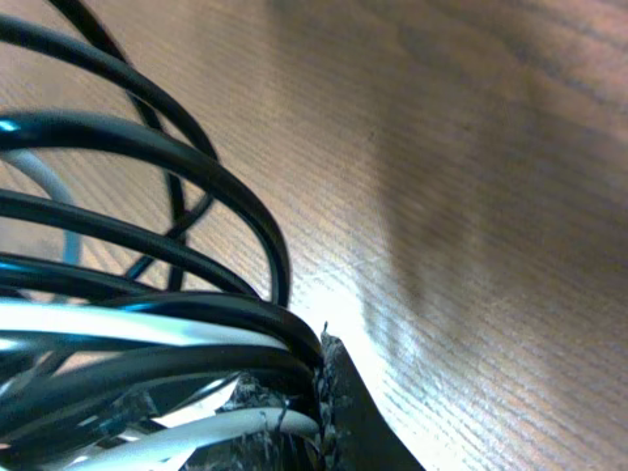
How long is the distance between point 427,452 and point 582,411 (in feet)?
0.177

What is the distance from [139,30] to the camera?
255 mm

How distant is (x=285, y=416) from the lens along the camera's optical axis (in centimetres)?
7.3

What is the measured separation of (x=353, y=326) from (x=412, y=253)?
0.039 meters

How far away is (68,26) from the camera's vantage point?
289 mm

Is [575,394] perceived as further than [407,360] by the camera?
No

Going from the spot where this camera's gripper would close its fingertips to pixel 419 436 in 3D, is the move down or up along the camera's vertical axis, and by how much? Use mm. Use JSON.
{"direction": "down", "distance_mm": 41}

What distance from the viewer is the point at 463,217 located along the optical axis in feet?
0.540

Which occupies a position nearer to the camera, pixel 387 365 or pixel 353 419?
pixel 353 419

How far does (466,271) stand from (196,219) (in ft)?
0.420

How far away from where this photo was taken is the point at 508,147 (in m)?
0.161

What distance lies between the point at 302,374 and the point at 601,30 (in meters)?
0.159

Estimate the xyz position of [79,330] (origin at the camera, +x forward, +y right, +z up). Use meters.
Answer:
(0.062, -0.036, -0.014)

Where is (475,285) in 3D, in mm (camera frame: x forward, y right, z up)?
(160, 59, -19)

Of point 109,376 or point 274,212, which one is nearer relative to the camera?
point 109,376

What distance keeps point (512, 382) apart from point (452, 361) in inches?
0.81

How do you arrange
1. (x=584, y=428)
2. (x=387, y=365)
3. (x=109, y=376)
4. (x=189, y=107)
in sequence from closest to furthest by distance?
1. (x=109, y=376)
2. (x=584, y=428)
3. (x=387, y=365)
4. (x=189, y=107)

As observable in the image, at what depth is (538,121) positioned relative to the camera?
0.158 m

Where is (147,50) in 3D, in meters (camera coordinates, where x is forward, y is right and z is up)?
(0.250, -0.101, 0.112)

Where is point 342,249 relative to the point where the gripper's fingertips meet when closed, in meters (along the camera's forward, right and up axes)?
(0.089, 0.018, 0.029)

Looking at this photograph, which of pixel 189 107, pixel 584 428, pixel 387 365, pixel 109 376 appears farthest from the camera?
pixel 189 107

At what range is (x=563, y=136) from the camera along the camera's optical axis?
0.154 metres

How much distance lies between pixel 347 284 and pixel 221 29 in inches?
6.08

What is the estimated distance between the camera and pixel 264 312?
85 millimetres

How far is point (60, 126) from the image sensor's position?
6.3 cm

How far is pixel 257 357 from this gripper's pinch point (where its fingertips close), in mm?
22

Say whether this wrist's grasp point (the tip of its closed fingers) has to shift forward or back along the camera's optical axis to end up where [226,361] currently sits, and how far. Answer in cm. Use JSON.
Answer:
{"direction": "back", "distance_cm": 2.1}
